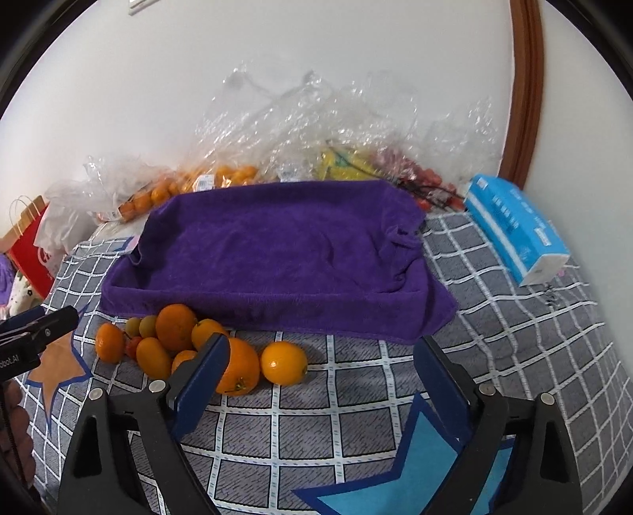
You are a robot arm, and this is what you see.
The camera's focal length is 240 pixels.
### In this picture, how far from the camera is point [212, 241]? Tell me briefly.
About 29.1 centimetres.

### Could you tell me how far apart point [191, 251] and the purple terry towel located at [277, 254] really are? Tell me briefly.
11.7 centimetres

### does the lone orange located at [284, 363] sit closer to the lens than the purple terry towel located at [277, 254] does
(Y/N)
Y

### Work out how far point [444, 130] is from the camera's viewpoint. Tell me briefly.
About 35.8 centimetres.

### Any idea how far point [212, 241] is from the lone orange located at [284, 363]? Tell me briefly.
It's about 20.2 centimetres.

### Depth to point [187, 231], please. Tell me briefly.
About 31.3 centimetres from the camera.

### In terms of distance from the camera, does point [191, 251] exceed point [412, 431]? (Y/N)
Y

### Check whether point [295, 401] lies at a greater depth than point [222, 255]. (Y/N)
N

